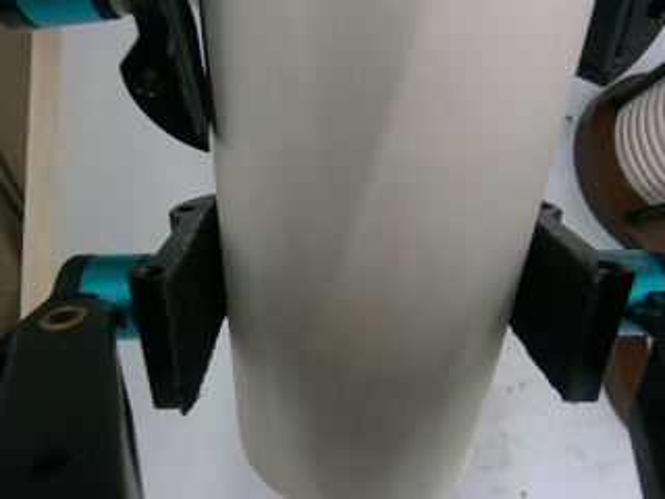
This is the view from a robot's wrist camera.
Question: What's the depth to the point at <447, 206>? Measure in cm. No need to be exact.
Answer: About 5 cm.

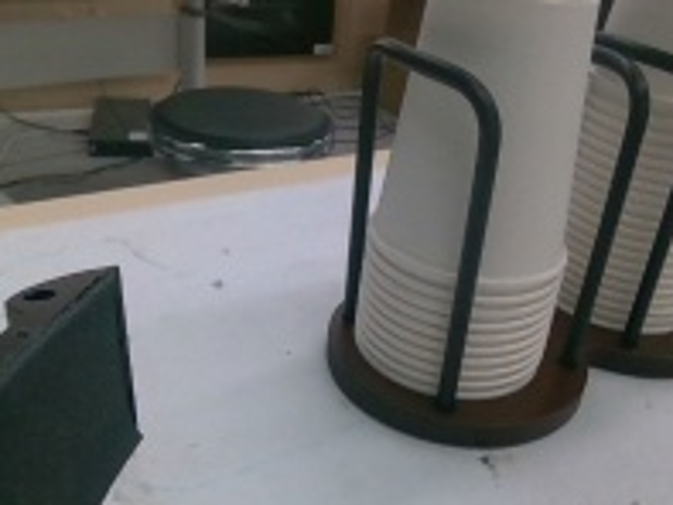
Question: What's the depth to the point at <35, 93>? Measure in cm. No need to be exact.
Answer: About 238 cm.

